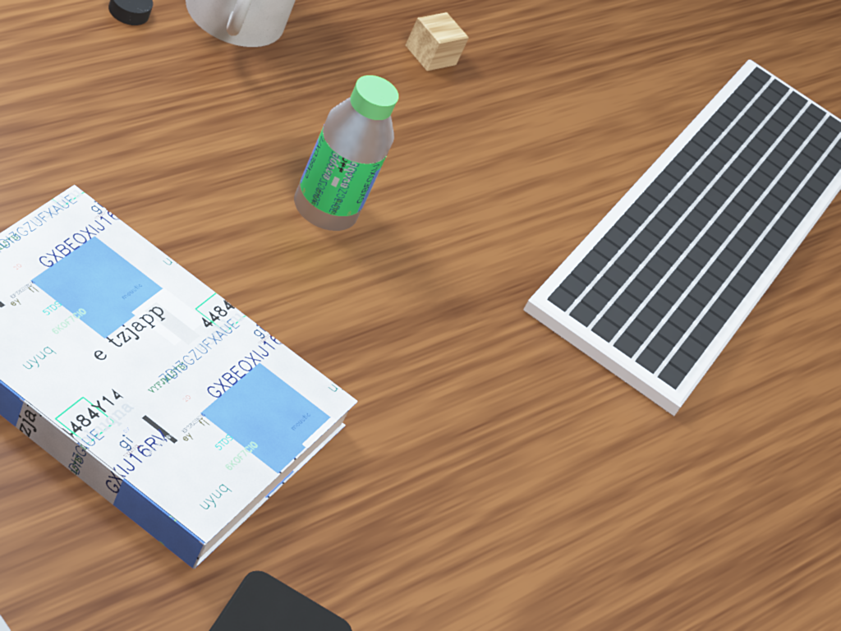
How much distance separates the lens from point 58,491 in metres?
1.102

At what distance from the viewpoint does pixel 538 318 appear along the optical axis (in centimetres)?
134.4

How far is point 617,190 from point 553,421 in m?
0.269

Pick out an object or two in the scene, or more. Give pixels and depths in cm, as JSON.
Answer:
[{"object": "cap", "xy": [130, 11], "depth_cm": 140.2}, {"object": "block", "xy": [437, 41], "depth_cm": 148.2}]

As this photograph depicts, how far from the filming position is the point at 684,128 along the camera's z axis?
1572 mm

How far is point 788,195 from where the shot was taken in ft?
5.015

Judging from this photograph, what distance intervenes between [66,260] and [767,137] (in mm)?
648

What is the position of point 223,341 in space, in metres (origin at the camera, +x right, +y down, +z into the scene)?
(-0.124, 0.016, 1.192)

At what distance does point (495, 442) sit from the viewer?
4.109 feet

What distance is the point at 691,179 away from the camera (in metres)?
1.497

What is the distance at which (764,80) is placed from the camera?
5.356ft

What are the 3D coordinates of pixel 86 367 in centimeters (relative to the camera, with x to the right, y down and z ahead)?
(-20.1, 3.1, 113.9)

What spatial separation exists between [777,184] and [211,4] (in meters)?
0.477

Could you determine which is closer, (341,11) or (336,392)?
(336,392)

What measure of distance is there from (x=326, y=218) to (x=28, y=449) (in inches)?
12.06

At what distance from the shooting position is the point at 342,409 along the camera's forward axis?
1.189 m

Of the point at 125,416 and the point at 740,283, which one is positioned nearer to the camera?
the point at 125,416

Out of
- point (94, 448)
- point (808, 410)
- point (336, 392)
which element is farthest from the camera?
point (808, 410)
